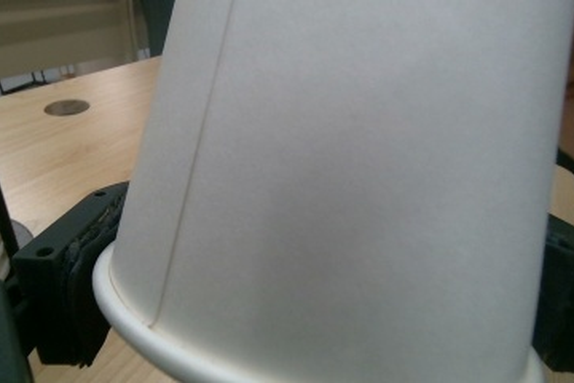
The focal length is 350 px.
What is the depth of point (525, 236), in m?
0.053
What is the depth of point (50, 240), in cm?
7.0
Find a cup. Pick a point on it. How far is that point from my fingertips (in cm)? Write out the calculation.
Where the fingertips would meet: at (287, 214), depth ~ 11.4 cm
Cup: at (351, 184), depth ~ 4.8 cm
Ahead = object depth - fingertip depth = 4.8 - 11.4 = -6.6 cm
Right of the fingertips ~ 0.3 cm
Down from the fingertips ~ -0.8 cm
Distance = sqrt(ahead**2 + right**2 + down**2) = sqrt((-6.6)**2 + 0.3**2 + (-0.8)**2) = 6.7 cm
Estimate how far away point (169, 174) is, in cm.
5.8
